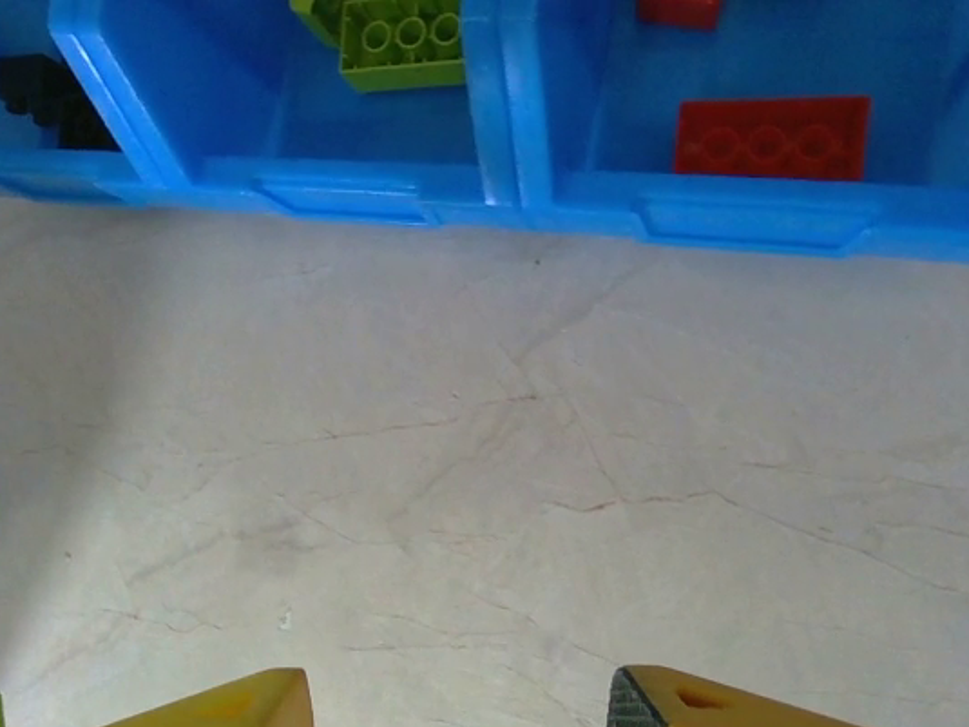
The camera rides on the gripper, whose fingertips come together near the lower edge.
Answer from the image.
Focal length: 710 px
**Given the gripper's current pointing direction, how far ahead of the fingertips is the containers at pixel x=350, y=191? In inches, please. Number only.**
8.7

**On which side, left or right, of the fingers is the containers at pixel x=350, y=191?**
left

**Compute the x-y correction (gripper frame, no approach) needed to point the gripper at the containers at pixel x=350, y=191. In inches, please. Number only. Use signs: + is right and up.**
[-1.6, 1.4]

